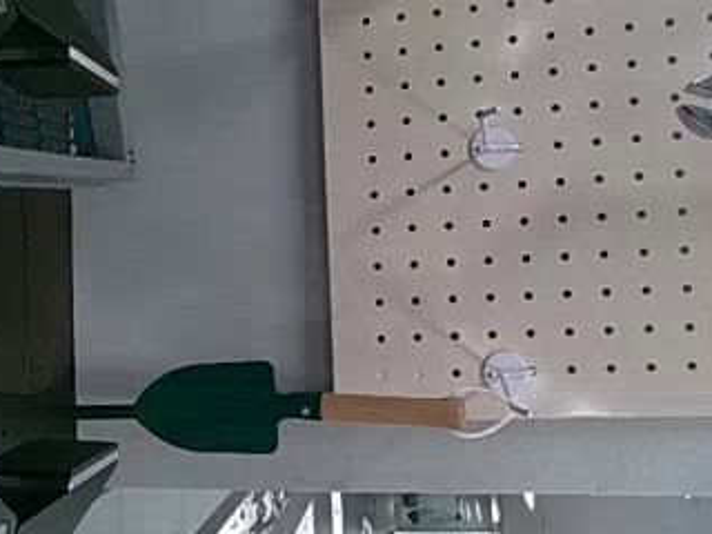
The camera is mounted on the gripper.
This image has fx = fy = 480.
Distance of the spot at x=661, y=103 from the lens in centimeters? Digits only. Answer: 36.5
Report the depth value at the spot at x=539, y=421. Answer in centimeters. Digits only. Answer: 40.3
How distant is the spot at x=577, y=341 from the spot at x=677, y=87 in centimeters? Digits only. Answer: 20.7
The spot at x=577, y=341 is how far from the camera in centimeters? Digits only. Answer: 36.7
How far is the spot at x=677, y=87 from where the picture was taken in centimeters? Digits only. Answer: 36.4
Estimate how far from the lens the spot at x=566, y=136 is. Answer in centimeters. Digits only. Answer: 37.3
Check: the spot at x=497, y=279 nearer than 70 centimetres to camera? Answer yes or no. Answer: Yes.
